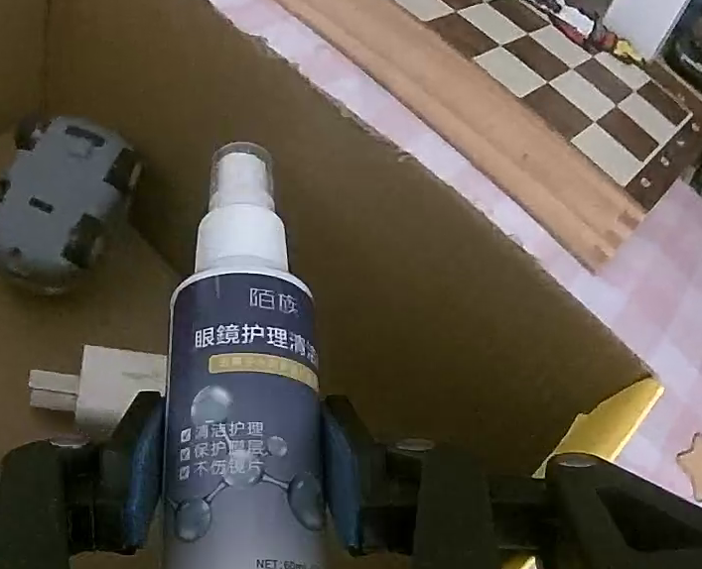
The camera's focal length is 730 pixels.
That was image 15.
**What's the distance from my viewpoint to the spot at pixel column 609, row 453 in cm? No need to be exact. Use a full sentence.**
Measured from the camera, the spot at pixel column 609, row 453 is 13 centimeters away.

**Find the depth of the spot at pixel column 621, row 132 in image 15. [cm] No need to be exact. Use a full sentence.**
From where the picture was taken, the spot at pixel column 621, row 132 in image 15 is about 35 centimeters away.

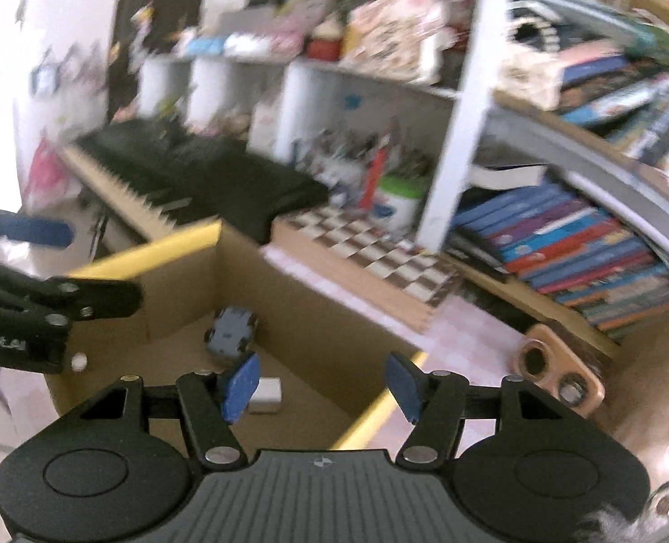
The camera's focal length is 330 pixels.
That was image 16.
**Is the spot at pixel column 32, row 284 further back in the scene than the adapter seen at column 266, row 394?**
No.

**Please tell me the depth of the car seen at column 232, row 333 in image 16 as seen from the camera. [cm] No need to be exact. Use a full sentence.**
The car seen at column 232, row 333 in image 16 is at a depth of 30 centimeters.

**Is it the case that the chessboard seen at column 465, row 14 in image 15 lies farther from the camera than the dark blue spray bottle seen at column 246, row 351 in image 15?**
Yes.

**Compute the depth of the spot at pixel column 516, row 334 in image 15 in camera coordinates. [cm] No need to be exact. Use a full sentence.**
Judging by eye, the spot at pixel column 516, row 334 in image 15 is 17 centimeters from the camera.

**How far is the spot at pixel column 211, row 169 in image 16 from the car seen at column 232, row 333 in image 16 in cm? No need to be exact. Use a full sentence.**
The spot at pixel column 211, row 169 in image 16 and the car seen at column 232, row 333 in image 16 are 47 centimeters apart.

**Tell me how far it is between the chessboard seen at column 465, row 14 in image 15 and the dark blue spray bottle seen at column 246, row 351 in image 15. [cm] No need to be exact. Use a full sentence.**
In the real scene, the chessboard seen at column 465, row 14 in image 15 and the dark blue spray bottle seen at column 246, row 351 in image 15 are separated by 29 centimeters, point to point.

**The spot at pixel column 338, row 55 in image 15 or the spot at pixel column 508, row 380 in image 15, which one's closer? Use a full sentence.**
Between the spot at pixel column 508, row 380 in image 15 and the spot at pixel column 338, row 55 in image 15, the one more in the foreground is the spot at pixel column 508, row 380 in image 15.

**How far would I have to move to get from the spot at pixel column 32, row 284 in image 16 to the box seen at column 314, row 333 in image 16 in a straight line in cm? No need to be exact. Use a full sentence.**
The distance from the spot at pixel column 32, row 284 in image 16 to the box seen at column 314, row 333 in image 16 is 23 centimeters.

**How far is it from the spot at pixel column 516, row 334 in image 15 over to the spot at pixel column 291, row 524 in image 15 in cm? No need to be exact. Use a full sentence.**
The straight-line distance between the spot at pixel column 516, row 334 in image 15 and the spot at pixel column 291, row 524 in image 15 is 7 centimeters.

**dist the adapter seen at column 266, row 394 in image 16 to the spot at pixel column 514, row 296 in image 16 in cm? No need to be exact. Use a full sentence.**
The spot at pixel column 514, row 296 in image 16 lies at a distance from the adapter seen at column 266, row 394 in image 16 of about 42 centimeters.

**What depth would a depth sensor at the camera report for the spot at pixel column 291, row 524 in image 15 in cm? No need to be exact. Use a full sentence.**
The image puts the spot at pixel column 291, row 524 in image 15 at a depth of 12 centimeters.

